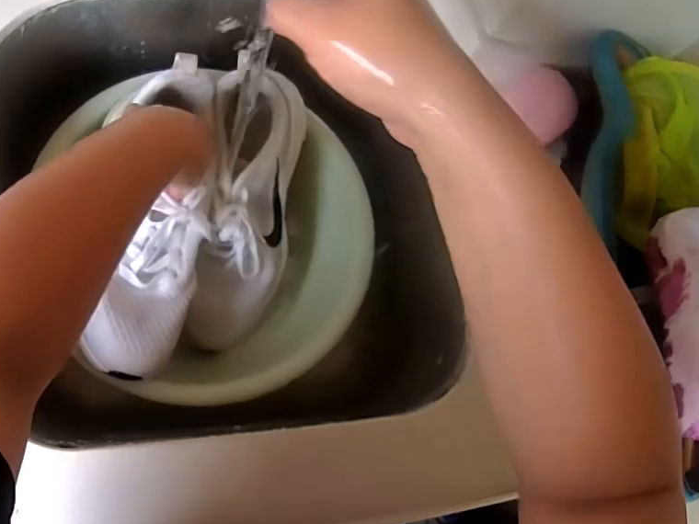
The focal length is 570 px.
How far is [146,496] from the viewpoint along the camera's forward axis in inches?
12.97

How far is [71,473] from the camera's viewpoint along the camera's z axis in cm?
31.7

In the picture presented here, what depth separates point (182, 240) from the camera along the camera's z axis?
0.462m

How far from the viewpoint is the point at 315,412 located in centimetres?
54.5

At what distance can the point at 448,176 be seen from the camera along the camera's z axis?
0.220m

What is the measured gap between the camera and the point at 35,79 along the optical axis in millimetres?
464

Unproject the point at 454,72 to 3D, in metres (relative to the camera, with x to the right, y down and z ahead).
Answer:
(0.042, -0.072, 0.205)

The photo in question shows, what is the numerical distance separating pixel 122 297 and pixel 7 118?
0.692ft

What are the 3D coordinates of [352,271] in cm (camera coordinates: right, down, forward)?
(0.3, 0.9, 54.0)

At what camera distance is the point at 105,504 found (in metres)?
0.319

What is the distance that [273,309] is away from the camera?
0.566 meters

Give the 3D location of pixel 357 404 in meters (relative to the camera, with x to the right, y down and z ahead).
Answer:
(0.010, 0.143, 0.564)

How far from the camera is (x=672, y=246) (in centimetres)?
39.7
